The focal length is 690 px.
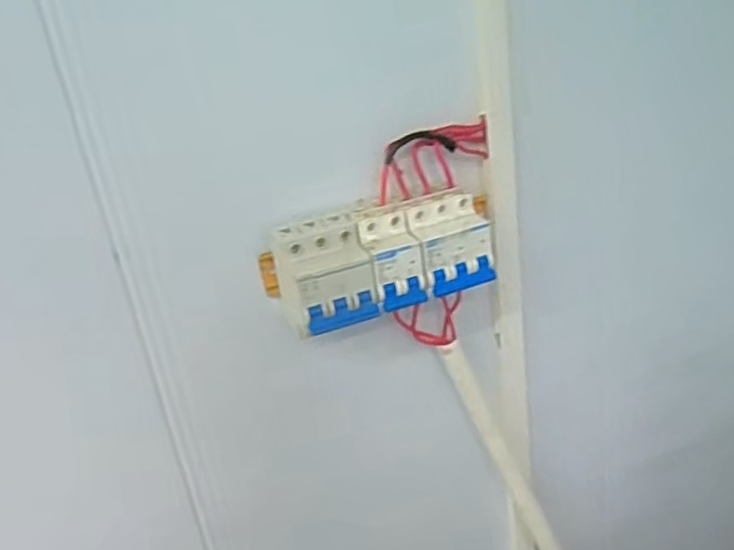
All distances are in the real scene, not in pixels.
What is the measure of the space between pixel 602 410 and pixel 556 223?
0.685 ft

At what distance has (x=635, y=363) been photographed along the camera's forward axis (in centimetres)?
73.8

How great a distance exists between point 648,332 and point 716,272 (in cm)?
9.5

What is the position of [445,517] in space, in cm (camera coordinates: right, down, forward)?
(7.5, 22.9, 65.2)

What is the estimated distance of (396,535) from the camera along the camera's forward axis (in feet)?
2.109

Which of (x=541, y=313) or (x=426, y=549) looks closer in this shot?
(x=426, y=549)

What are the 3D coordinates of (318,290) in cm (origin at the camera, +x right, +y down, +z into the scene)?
(-3.2, 1.0, 45.9)

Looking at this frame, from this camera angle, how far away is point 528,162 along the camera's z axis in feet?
2.337

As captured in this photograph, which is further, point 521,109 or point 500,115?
point 521,109

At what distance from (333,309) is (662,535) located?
1.870 ft

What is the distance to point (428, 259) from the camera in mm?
482

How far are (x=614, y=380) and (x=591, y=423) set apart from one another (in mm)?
53

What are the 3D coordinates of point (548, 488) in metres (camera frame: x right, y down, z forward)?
(0.193, 0.226, 0.726)

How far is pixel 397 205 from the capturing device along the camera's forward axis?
49.4 cm

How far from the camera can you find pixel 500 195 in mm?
557

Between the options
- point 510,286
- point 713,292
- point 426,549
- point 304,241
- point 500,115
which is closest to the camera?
point 304,241

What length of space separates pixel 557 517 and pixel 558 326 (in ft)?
0.667

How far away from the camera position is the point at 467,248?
0.492 m

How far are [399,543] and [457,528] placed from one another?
5.8 centimetres

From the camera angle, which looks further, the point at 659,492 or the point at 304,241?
the point at 659,492

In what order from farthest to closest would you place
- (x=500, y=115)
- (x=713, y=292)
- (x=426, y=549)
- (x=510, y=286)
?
(x=713, y=292)
(x=426, y=549)
(x=510, y=286)
(x=500, y=115)

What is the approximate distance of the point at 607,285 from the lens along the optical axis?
0.737 meters

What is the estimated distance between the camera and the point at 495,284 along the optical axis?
58.7 cm
